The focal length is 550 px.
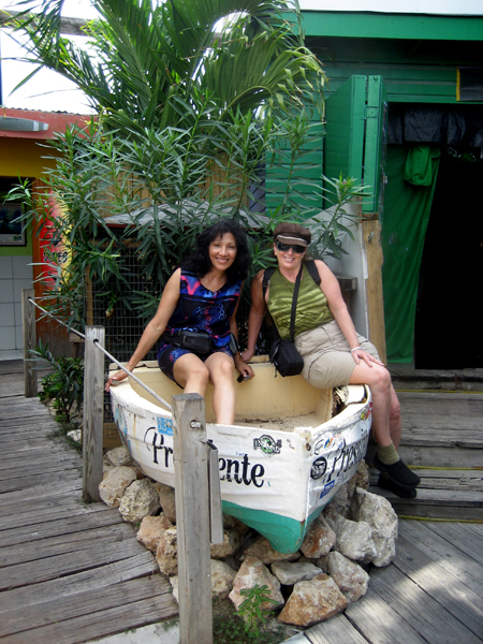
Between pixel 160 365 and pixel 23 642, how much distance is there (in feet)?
5.42

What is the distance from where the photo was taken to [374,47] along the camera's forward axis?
5297mm

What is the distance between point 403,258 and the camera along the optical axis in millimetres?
5637

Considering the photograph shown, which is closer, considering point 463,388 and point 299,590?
point 299,590

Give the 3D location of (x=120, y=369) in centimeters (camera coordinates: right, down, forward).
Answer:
(-76, 30, 347)

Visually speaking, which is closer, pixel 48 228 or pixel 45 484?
pixel 45 484

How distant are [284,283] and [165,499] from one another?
150 centimetres

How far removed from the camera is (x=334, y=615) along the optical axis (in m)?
2.50

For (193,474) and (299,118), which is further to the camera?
(299,118)

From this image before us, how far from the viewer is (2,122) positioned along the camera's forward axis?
21.0 feet

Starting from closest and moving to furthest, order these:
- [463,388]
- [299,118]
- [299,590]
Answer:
1. [299,590]
2. [299,118]
3. [463,388]

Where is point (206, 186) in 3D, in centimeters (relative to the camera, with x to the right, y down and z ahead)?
(-33, -127, 517)

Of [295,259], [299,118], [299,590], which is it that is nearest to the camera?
[299,590]

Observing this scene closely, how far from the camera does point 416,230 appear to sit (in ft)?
18.5

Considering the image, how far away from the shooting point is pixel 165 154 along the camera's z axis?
11.9 ft

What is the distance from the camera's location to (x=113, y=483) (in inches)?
134

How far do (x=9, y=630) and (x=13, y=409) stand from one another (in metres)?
3.31

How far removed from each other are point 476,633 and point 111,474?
2154mm

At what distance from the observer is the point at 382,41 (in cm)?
526

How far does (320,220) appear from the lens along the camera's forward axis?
4.51m

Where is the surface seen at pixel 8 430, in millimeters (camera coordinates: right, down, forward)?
(-2014, 940, 4773)

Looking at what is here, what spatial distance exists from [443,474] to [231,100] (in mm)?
3185

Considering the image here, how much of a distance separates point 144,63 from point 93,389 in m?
2.64
